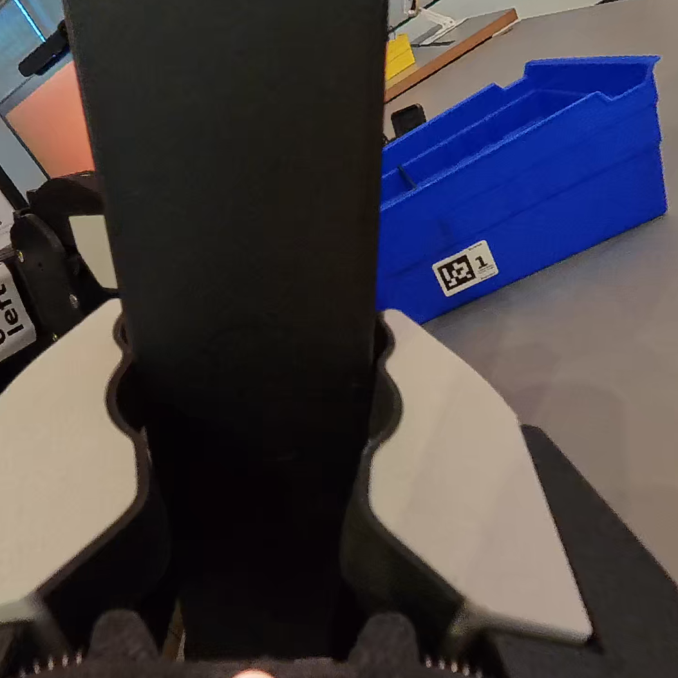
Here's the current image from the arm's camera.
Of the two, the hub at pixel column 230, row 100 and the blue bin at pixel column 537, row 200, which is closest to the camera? The hub
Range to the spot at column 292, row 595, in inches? Approximately 4.9 in
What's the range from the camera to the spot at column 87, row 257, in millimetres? Approximately 183 mm
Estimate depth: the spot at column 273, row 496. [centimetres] Approximately 11.2 cm
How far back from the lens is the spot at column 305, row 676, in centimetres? Approximately 5.1 cm
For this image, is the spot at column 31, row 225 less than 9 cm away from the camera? No
